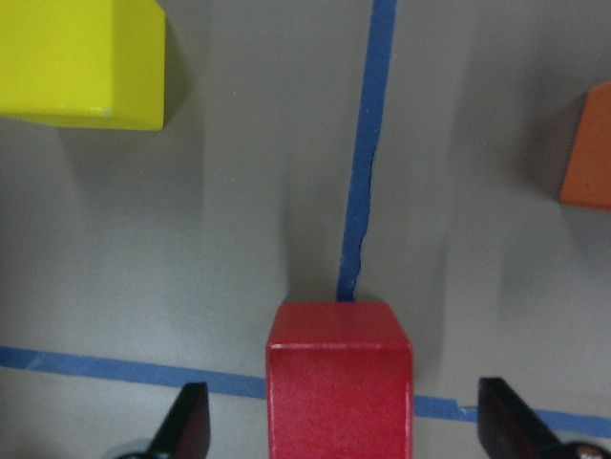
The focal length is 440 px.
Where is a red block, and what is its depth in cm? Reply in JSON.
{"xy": [340, 377], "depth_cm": 14.6}
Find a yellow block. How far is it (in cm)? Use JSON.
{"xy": [83, 61], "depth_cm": 13.8}
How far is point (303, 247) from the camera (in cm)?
19.2
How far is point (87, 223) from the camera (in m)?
0.195
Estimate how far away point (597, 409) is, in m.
0.196
